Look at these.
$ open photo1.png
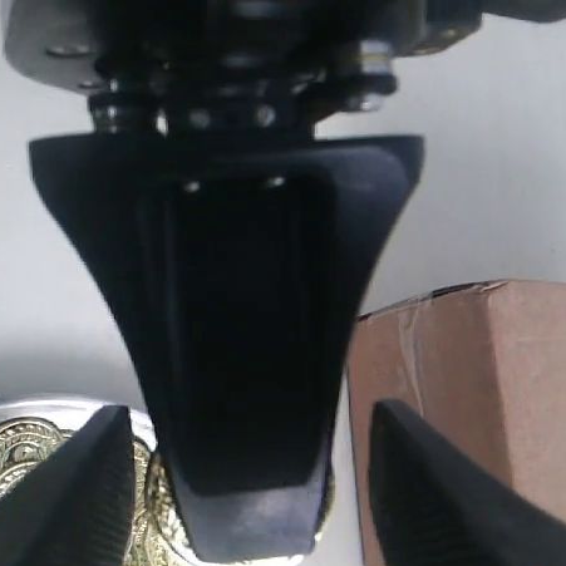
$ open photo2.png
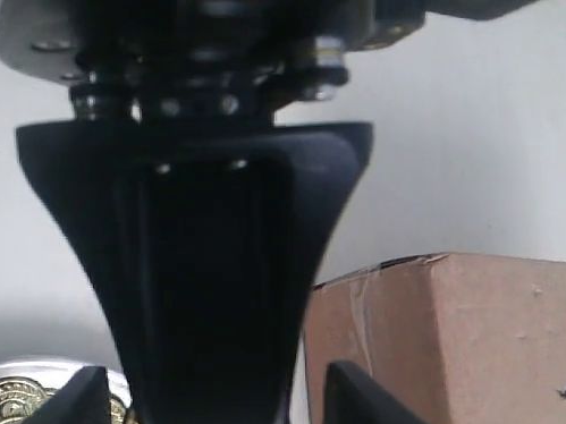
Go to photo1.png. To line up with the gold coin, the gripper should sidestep left.
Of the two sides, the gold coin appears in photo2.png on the left.
